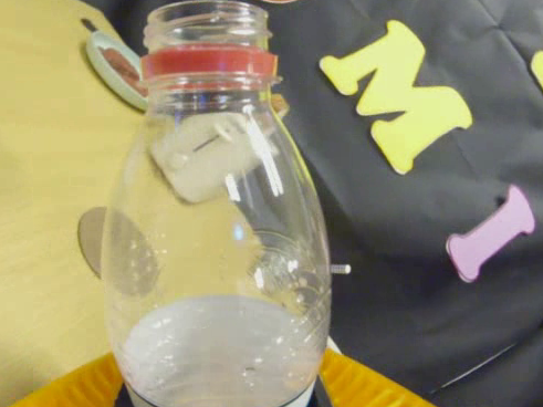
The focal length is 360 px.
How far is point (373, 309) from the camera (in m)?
0.804
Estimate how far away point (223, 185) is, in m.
0.083
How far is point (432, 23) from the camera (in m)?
0.701
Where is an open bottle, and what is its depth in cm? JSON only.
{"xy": [216, 240], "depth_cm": 8.3}
